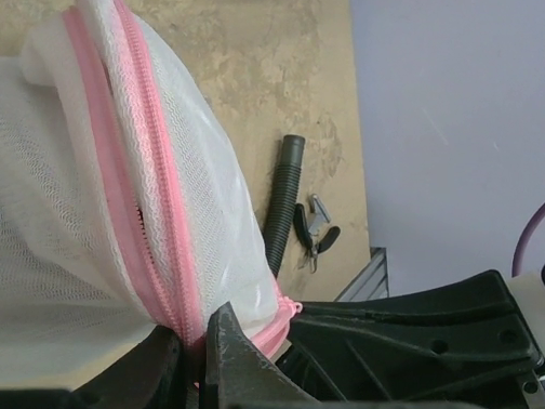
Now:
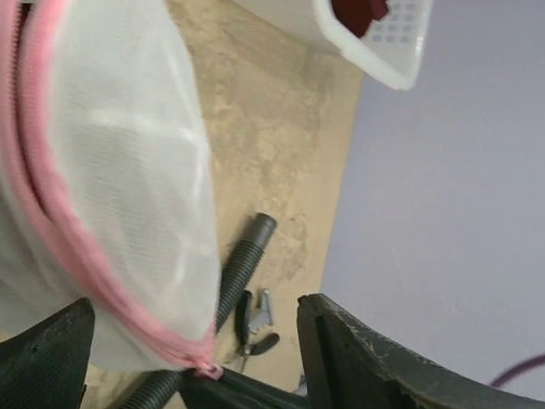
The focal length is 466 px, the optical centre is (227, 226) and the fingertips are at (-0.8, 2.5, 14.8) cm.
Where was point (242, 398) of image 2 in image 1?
[324, 318]
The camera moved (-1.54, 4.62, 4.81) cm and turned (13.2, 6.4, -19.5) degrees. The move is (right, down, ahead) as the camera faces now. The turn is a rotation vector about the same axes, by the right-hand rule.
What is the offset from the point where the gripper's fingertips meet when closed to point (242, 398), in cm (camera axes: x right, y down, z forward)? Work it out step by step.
Match in image 1: (324, 318)
Lens distortion: small
With the camera's turn undone = (324, 318) rotated by (-13.2, -6.4, 19.5) degrees = (220, 454)
Parallax in y = 454 - 398 = 56 px
Pixels from centre = 454 - 226 = 228 px
Depth = (focal length * move down - pixels from centre * move ahead) / parallax = (466 * 4.62 - 228 * 4.81) / 56 = (2152.92 - 1096.68) / 56 = 1056.24 / 56 = 18.9 cm
Right of the camera = (x - centre x) * depth / focal length = (242 - 227) * 18.9 / 466 = 0.6 cm
Down from the camera = (y - centre y) * depth / focal length = (398 - 226) * 18.9 / 466 = 7.0 cm
From the fingertips = (right, down, depth) - fingertips = (0.6, 7.0, 18.9) - (-0.8, 2.5, 14.8) = (1.4, 4.5, 4.1) cm
Is that point where the fingertips would close? no
